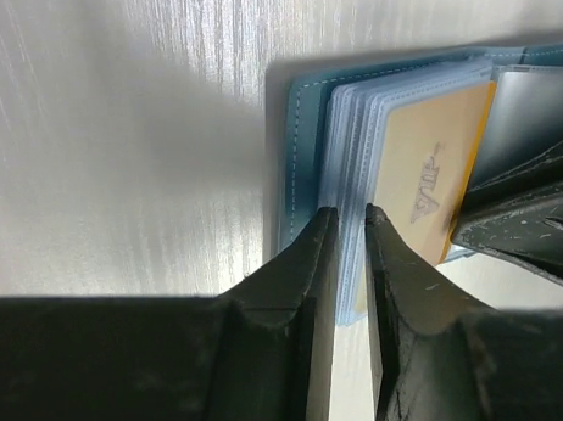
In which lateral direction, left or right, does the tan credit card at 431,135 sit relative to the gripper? right
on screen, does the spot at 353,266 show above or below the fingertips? below
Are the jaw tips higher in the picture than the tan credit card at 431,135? no
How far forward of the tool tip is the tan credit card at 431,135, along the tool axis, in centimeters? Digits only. 2.4
